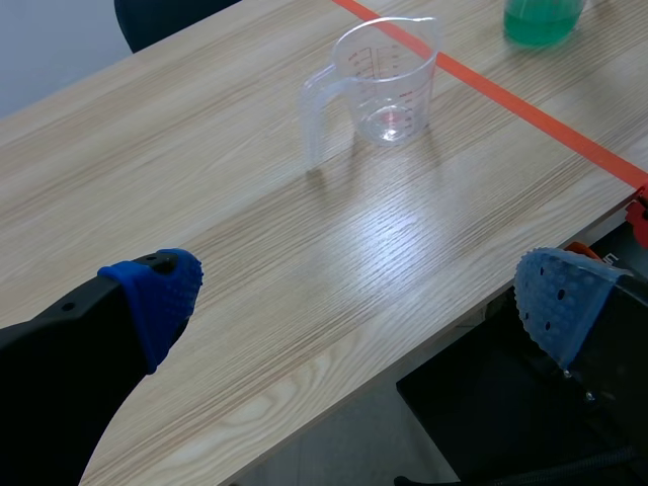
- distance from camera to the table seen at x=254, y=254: 353 mm
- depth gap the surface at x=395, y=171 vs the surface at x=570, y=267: 287 mm
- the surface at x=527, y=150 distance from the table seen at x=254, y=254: 263 mm
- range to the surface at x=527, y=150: 359 mm
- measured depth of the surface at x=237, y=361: 302 mm
